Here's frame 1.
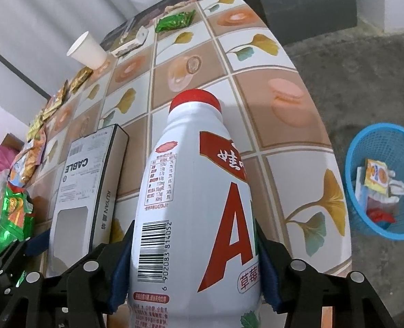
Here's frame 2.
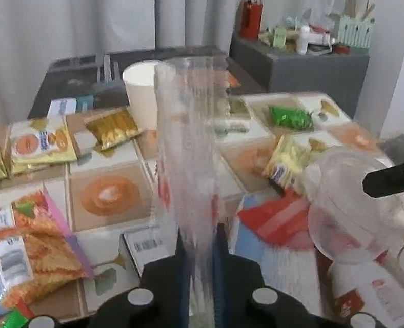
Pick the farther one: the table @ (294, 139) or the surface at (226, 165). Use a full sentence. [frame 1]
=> Measured from the camera, the farther of the table @ (294, 139) and the surface at (226, 165) is the table @ (294, 139).
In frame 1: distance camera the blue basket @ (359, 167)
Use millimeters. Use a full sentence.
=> The range from the camera to the blue basket @ (359, 167) is 422 mm.
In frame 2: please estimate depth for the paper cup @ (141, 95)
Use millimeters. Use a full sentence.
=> The distance between the lens and the paper cup @ (141, 95) is 411 mm.
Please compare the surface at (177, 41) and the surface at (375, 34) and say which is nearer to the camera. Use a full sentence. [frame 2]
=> Of the surface at (375, 34) and the surface at (177, 41), the one nearer the lens is the surface at (177, 41).
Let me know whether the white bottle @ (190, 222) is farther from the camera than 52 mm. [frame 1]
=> yes
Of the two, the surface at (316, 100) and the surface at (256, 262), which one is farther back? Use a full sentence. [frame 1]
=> Given the surface at (316, 100) and the surface at (256, 262), the farther one from the lens is the surface at (316, 100).
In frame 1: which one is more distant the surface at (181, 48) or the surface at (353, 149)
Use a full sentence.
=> Between the surface at (353, 149) and the surface at (181, 48), the one that lies farther from the camera is the surface at (353, 149).
